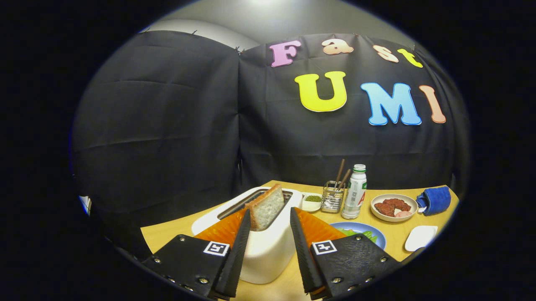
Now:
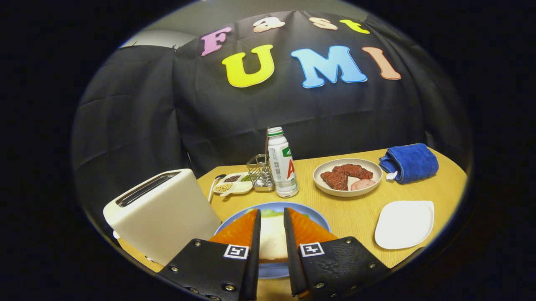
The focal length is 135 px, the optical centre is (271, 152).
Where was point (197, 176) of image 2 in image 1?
[245, 185]
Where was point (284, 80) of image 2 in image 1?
[353, 112]
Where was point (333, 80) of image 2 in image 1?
[395, 120]
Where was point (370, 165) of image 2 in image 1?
[410, 201]
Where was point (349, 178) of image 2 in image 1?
[395, 209]
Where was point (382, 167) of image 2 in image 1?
[418, 203]
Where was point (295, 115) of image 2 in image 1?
[357, 148]
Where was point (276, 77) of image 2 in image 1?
[346, 108]
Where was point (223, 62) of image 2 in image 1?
[296, 79]
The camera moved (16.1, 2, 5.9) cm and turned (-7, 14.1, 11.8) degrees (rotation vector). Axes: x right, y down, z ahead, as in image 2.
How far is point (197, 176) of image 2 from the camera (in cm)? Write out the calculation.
Same point in image 1: (245, 185)
Lens distortion: too large to triangulate
Depth by eye ≈ 83.7 cm
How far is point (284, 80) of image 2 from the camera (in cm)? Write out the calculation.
Same point in image 1: (353, 112)
Lens distortion: too large to triangulate
Depth by eye ≈ 57.2 cm
